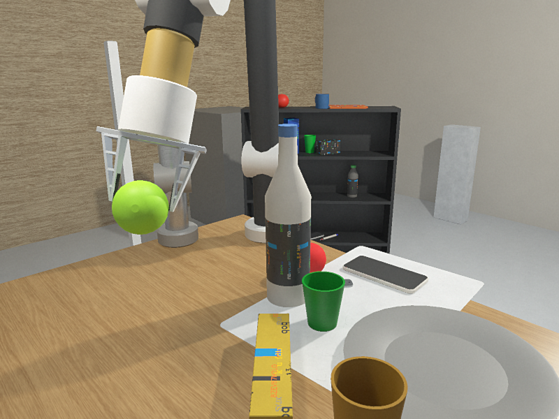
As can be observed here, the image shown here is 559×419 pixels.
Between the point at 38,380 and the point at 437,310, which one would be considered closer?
the point at 38,380

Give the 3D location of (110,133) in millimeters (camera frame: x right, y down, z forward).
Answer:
(-192, -87, 478)

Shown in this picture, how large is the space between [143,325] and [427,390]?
0.43m

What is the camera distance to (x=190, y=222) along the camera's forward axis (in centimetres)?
101.9

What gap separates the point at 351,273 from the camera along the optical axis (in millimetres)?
832

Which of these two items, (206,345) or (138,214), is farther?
(206,345)

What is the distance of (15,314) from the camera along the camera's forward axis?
701 mm

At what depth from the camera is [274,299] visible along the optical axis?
0.72 m

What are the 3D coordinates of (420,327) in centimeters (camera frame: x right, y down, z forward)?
(21.5, 18.1, 64.4)

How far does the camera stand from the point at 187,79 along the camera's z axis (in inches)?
19.38

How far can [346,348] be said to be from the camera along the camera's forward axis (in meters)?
0.58

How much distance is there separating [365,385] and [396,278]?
38.7 centimetres

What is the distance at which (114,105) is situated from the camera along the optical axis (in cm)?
163.5

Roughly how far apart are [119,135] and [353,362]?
0.35m

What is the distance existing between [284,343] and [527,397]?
297 millimetres

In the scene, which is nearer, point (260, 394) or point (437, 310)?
point (260, 394)

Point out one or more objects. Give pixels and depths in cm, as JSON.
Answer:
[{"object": "box", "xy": [272, 369], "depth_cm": 51.0}, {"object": "plate", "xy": [458, 364], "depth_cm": 56.6}, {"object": "phone", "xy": [386, 274], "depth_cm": 80.9}, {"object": "cup", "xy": [323, 301], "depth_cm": 62.2}]

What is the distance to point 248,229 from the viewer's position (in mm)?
987
